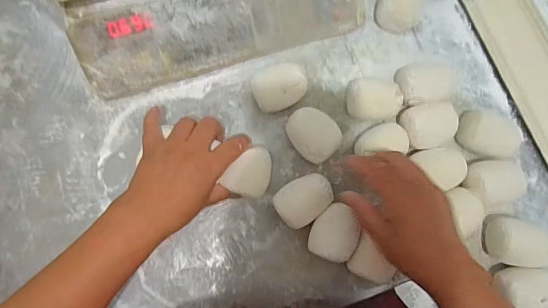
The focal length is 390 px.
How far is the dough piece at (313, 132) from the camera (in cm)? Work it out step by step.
Endpoints: (292, 113), (333, 154)
True size ≈ 6.6 cm
Apparent size = sqrt((333 - 292)^2 + (154 - 113)^2) = 58 px
Distance = focal length * true size / apparent size = 390 * 6.6 / 58 = 44.4 cm
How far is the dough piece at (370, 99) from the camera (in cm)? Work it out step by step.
Endpoints: (345, 99), (403, 99)
True size ≈ 6.7 cm
Apparent size = 403 - 345 = 58 px
Distance = focal length * true size / apparent size = 390 * 6.7 / 58 = 45.1 cm
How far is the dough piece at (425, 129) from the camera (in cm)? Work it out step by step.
Endpoints: (398, 122), (458, 122)
True size ≈ 7.0 cm
Apparent size = 458 - 398 = 60 px
Distance = focal length * true size / apparent size = 390 * 7.0 / 60 = 45.5 cm
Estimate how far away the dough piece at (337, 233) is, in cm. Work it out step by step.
Endpoints: (336, 202), (336, 263)
True size ≈ 6.7 cm
Apparent size = 263 - 202 = 61 px
Distance = focal length * true size / apparent size = 390 * 6.7 / 61 = 42.8 cm
